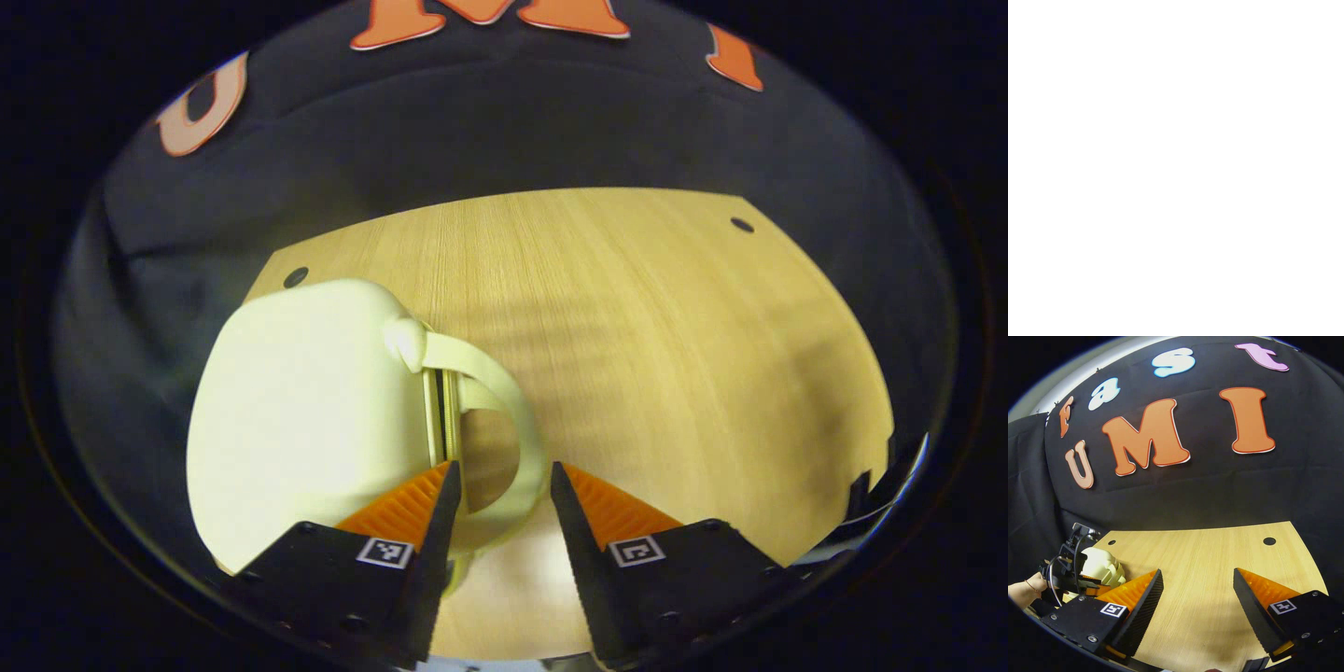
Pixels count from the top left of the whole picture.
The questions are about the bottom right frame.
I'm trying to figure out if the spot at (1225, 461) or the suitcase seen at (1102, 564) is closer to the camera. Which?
suitcase seen at (1102, 564)

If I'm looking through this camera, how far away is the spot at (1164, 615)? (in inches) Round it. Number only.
13

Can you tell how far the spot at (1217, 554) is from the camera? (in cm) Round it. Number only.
52

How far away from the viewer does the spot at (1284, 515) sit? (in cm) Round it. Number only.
53

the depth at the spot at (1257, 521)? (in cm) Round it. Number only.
59

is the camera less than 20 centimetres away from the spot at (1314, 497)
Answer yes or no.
No.

